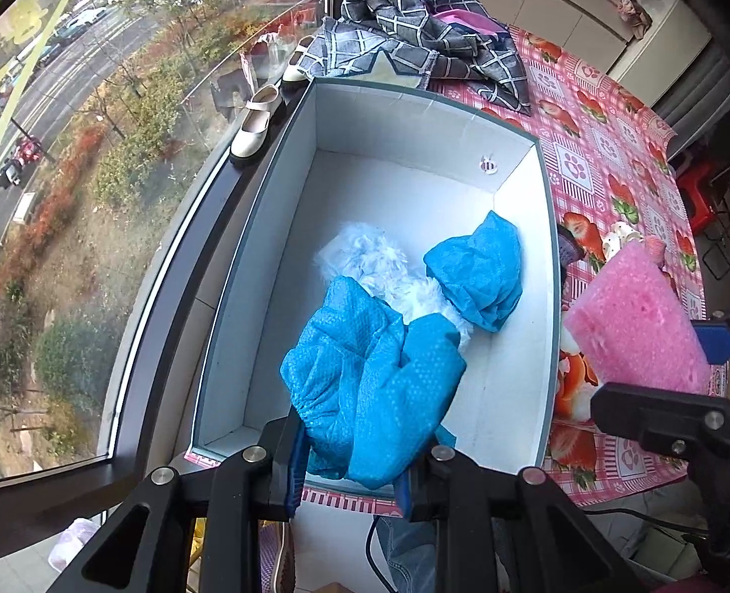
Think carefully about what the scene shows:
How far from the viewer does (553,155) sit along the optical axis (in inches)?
13.43

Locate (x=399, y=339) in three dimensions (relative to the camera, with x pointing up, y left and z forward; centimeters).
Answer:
(-1.4, -1.1, 9.9)

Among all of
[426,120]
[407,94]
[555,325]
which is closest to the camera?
[555,325]

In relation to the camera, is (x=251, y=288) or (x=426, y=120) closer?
(x=251, y=288)

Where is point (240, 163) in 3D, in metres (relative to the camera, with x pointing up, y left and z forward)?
(0.347, 0.310, 0.690)

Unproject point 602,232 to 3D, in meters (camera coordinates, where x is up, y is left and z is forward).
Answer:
(0.093, -0.324, 0.320)

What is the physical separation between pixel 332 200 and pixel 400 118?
0.101 m

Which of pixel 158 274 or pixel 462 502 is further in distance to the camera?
pixel 158 274

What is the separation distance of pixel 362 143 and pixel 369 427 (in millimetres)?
272

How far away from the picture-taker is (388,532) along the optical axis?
1.562 feet

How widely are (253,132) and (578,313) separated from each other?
795 millimetres

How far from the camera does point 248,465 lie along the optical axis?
0.221 ft

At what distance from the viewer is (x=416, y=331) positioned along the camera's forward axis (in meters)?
0.099

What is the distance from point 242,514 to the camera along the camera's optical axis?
50 mm

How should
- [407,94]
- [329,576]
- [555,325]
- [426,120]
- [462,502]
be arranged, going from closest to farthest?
1. [462,502]
2. [555,325]
3. [407,94]
4. [426,120]
5. [329,576]

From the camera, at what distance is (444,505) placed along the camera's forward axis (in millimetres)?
60

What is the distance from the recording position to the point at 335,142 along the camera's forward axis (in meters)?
0.280

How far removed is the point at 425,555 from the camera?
1.079ft

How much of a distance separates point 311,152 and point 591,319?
276 mm

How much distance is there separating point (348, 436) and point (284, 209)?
190mm

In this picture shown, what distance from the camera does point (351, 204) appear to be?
278 millimetres

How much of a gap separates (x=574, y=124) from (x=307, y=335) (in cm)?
57.3

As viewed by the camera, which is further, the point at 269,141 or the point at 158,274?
the point at 269,141
